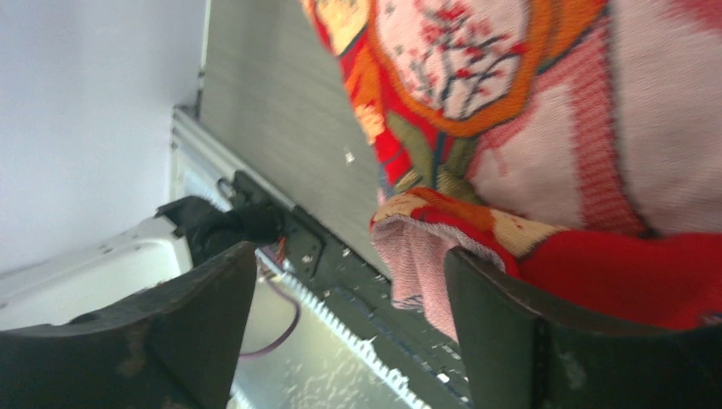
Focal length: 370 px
the spot at [281, 114] or the spot at [567, 362] in front ... the spot at [567, 362]
greater camera distance (the spot at [246, 384], the spot at [363, 255]) ... the spot at [246, 384]
the spot at [315, 321] depth (from camera) ... 21 inches
camera range to the spot at [24, 250] ... 23 inches
